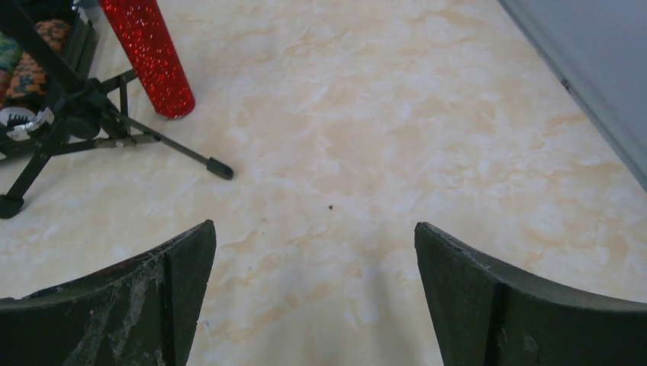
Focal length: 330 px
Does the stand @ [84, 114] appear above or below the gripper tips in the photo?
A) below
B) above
B
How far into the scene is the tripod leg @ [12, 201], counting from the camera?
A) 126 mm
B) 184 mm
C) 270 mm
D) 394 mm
C
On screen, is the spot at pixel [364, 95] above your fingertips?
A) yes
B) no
A
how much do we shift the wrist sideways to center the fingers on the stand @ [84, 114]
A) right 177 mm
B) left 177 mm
B
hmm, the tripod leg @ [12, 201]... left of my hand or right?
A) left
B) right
A
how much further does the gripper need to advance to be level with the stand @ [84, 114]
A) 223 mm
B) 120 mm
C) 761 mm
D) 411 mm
B
